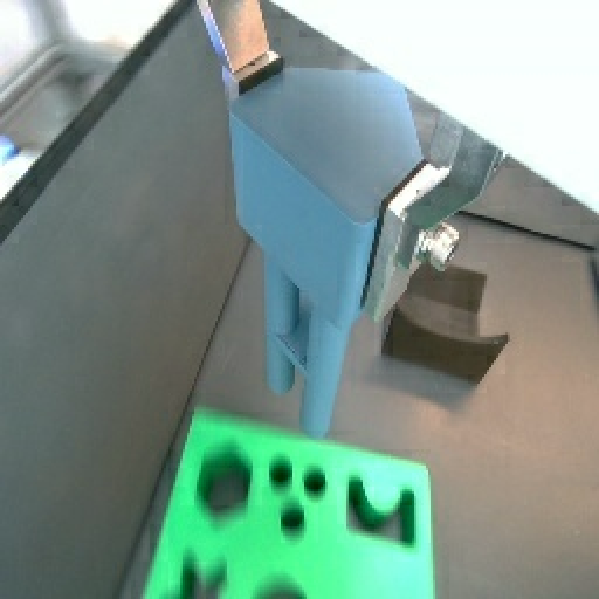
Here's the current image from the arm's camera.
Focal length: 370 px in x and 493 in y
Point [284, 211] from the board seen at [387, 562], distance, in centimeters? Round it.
The distance is about 27cm.
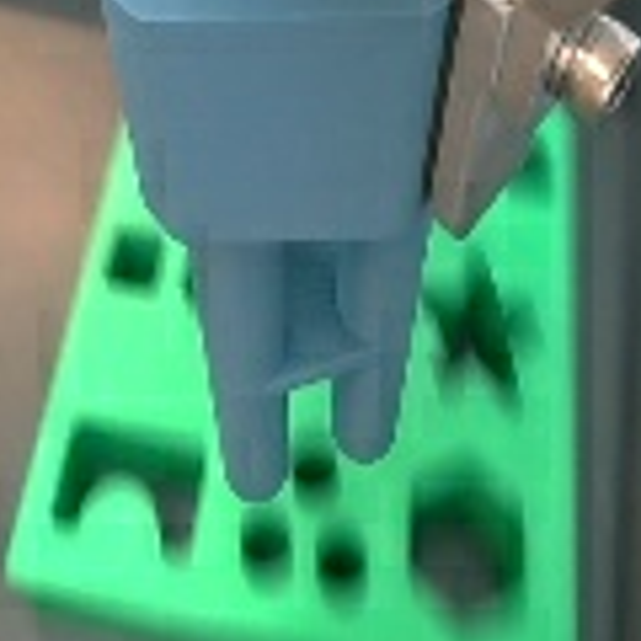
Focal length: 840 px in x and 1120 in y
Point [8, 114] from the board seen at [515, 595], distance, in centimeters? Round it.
The distance is about 35cm.
